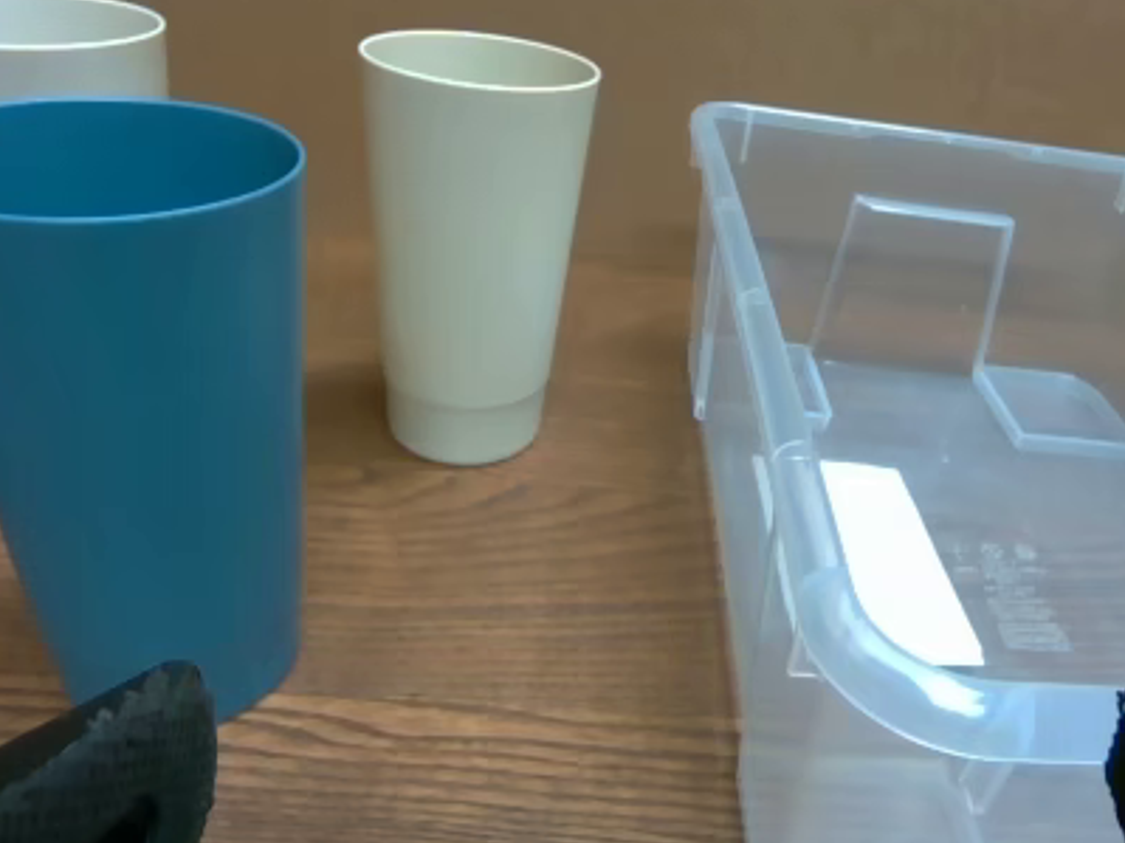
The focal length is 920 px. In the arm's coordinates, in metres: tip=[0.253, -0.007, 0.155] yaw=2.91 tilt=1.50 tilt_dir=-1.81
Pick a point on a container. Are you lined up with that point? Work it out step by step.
Container: at (1092, 469)
Where the gripper would land, going straight down: below the picture
Offset right in the picture ~ 0.240 m
Offset up in the picture ~ 0.316 m
Picture right, in the arm's axes = (cos(yaw), sin(yaw)) = (cos(2.91), sin(2.91)) = (-0.973, 0.230)
Picture up, in the arm's axes = (-sin(yaw), cos(yaw)) = (-0.230, -0.973)
Move = offset right * picture right + offset up * picture up = 0.240 * (-0.973, 0.230) + 0.316 * (-0.230, -0.973) = (-0.306, -0.252) m
New position = tip + move = (0.253, -0.007) + (-0.306, -0.252) = (-0.053, -0.259) m
Length of the move = sqrt((-0.306)**2 + (-0.252)**2) = 0.396 m
Lined up (within 0.02 m)? 0.396 >= 0.02, so no
